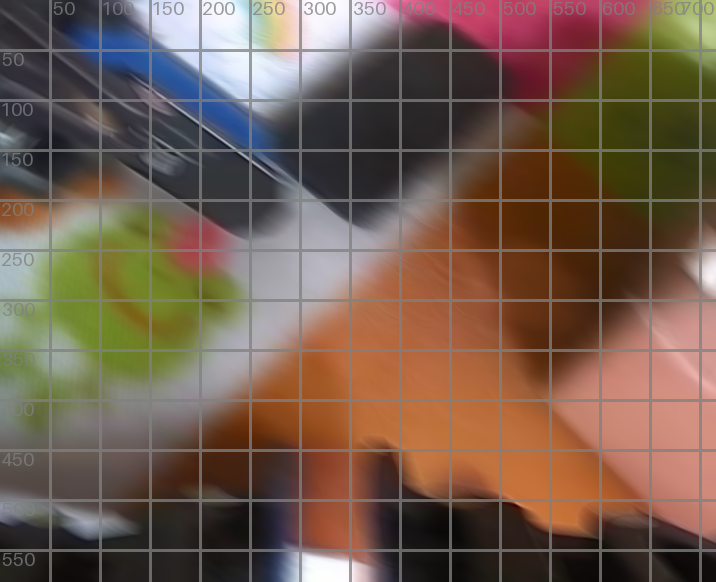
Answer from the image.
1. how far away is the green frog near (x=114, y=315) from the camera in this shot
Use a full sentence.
Looking through the camera, the green frog near (x=114, y=315) is about 186 millimetres away.
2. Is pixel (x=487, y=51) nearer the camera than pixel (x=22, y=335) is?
no
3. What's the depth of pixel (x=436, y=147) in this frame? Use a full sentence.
Pixel (x=436, y=147) lies at roughly 235 millimetres from the camera.
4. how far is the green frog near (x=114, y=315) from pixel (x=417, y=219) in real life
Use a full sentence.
distance from pixel (x=417, y=219) to the green frog near (x=114, y=315) is roughly 89 millimetres
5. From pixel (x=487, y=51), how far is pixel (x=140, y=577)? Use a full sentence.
The Euclidean distance from pixel (x=487, y=51) to pixel (x=140, y=577) measures 231 millimetres.
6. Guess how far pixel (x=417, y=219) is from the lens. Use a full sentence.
Seen from the camera, pixel (x=417, y=219) lies at a depth of 222 millimetres.
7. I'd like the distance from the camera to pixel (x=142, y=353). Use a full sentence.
From the look of it, pixel (x=142, y=353) is 184 millimetres from the camera.
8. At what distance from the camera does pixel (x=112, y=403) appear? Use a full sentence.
Pixel (x=112, y=403) sits 177 millimetres from the camera.
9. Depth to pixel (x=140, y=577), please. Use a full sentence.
The camera is separated from pixel (x=140, y=577) by 72 millimetres.
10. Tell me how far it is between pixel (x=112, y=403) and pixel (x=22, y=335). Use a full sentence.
The direct distance between pixel (x=112, y=403) and pixel (x=22, y=335) works out to 29 millimetres.
